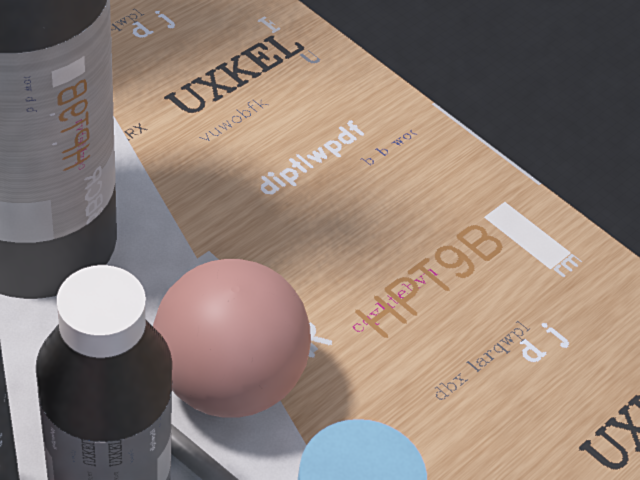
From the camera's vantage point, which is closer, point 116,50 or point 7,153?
point 7,153

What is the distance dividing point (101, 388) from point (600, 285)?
284mm

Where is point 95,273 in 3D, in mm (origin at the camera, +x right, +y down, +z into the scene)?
(-78, 12, 488)

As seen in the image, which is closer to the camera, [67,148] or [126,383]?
[126,383]

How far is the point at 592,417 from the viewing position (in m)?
0.626

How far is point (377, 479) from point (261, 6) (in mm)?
496

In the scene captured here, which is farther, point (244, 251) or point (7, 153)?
point (244, 251)

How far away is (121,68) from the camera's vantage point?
74.2cm

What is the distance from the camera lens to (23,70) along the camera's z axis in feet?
1.739

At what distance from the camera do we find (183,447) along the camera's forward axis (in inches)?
22.96

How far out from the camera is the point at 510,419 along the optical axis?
2.039 feet

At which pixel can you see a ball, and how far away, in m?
(234, 337), 0.559 m

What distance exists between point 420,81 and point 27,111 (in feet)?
4.707

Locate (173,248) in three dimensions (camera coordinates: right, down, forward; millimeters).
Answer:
(-69, 4, 663)

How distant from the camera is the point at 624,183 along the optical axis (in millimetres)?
1858

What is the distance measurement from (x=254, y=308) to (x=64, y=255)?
0.347ft

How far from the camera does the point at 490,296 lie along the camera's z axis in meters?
0.665

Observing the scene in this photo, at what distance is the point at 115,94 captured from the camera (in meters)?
0.729
